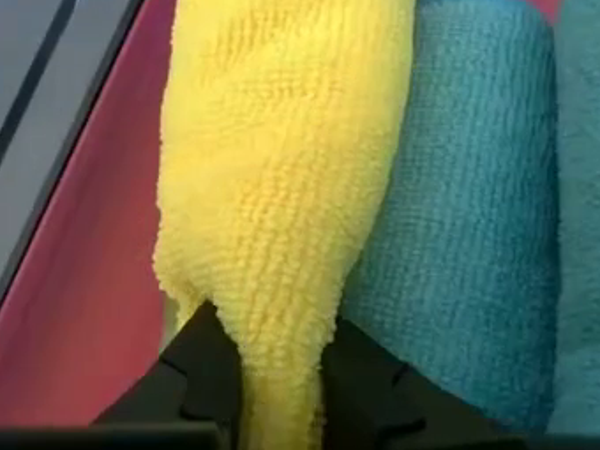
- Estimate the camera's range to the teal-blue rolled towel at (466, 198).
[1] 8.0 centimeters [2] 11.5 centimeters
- 2
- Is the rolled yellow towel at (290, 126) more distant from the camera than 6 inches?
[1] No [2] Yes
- 1
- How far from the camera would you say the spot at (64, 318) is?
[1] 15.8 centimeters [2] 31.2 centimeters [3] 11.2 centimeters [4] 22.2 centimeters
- 4
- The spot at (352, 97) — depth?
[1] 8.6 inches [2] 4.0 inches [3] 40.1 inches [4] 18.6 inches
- 2
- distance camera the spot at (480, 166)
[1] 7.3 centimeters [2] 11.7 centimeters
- 2
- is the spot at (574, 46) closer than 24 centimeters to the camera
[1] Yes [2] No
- 1
